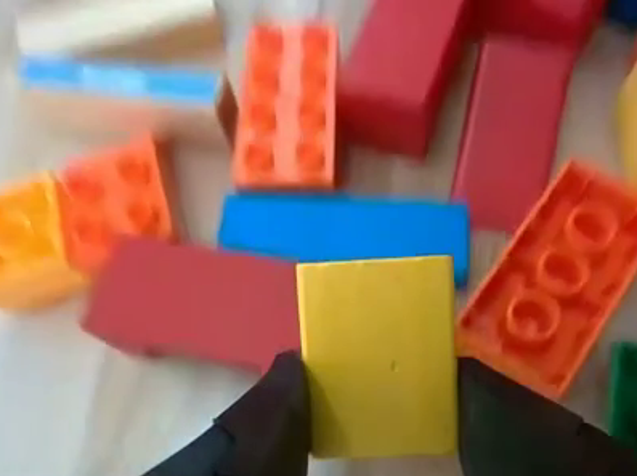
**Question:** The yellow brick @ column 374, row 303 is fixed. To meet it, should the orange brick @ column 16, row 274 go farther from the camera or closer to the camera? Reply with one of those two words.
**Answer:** Closer.

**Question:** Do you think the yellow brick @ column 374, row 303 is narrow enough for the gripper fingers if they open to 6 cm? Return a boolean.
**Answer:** True

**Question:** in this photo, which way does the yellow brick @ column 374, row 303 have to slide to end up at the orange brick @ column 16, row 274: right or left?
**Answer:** Left.

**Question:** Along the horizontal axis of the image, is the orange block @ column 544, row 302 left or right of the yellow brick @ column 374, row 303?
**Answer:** Right.

